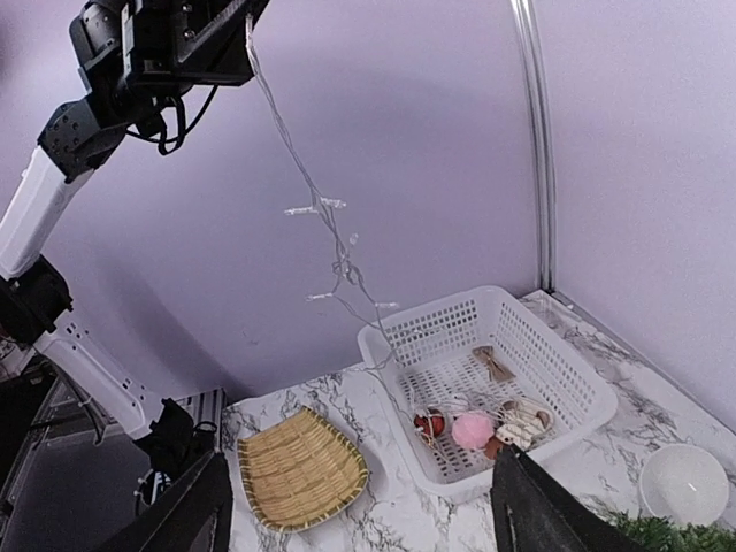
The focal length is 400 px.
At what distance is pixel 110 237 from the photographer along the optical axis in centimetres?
59.1

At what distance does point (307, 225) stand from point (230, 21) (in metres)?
0.472

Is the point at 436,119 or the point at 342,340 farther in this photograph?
the point at 342,340

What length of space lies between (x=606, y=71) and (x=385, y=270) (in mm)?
521

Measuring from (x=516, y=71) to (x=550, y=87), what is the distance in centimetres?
6.9

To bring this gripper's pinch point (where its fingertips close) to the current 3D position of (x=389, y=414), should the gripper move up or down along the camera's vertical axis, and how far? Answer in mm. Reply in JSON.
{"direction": "down", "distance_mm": 125}

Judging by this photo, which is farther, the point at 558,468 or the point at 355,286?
the point at 355,286

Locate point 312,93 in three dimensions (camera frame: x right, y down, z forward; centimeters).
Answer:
(-7.2, -28.2, 58.1)

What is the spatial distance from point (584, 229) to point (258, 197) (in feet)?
1.943

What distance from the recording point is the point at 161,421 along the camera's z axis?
0.478 meters

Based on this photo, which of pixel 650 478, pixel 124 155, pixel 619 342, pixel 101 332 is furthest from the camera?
pixel 101 332

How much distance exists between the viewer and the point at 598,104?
20.46 inches

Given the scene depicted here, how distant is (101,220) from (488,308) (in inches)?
27.18

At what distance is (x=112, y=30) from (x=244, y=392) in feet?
2.281

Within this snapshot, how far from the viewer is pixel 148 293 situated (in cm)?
64.8

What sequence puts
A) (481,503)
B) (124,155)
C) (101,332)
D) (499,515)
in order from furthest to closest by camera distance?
(101,332) > (124,155) > (481,503) > (499,515)

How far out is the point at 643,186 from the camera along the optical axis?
486 mm

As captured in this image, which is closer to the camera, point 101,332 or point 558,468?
point 558,468

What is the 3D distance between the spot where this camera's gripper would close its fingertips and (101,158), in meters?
0.380

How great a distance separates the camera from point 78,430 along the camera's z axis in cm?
69.2

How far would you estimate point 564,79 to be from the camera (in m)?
0.575

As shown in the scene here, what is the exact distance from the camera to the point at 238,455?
54.1cm

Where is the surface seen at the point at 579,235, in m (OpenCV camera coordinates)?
(0.427, -0.072, 0.684)

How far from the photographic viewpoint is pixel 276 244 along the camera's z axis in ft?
2.196

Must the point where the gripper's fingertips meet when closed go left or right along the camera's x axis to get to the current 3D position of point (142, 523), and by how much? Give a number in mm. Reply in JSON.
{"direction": "left", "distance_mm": 43}

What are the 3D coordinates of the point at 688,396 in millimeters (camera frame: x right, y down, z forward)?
(523, 195, 455)

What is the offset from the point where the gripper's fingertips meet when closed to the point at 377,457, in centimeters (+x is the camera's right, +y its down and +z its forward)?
(2.8, 21.6, 44.2)
